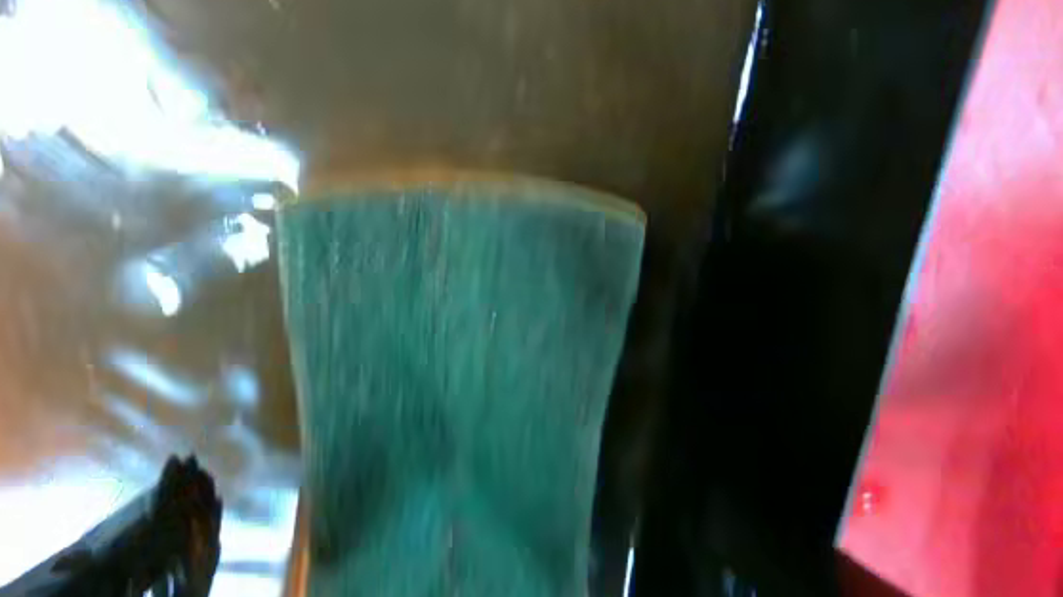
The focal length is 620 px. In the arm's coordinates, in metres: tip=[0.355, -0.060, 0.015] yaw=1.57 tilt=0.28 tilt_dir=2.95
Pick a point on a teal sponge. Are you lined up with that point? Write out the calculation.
Teal sponge: pixel (453, 395)
Where the gripper would land: (448, 482)
Offset right in the image ≈ 0.001 m
Offset up in the image ≈ 0.015 m
Image right, in the arm's axes = (cos(yaw), sin(yaw)) = (cos(1.57), sin(1.57)) = (0.001, 1.000)
Image up, in the arm's axes = (-sin(yaw), cos(yaw)) = (-1.000, 0.001)
Move = offset right × image right + offset up × image up = 0.001 × (0.001, 1.000) + 0.015 × (-1.000, 0.001) = (-0.015, 0.001) m
Target = tip + move = (0.355, -0.060) + (-0.015, 0.001) = (0.340, -0.059) m
Length of the move = √((-0.015)² + 0.001²) = 0.015 m
Lined up (within 0.02 m)? 0.015 < 0.02, so yes
